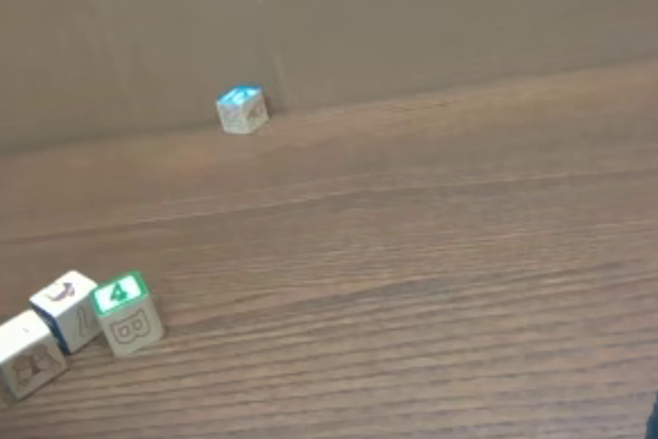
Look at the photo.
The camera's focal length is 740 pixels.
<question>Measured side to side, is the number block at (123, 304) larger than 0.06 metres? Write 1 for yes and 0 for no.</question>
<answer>0</answer>
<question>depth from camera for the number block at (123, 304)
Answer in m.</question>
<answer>0.395 metres</answer>
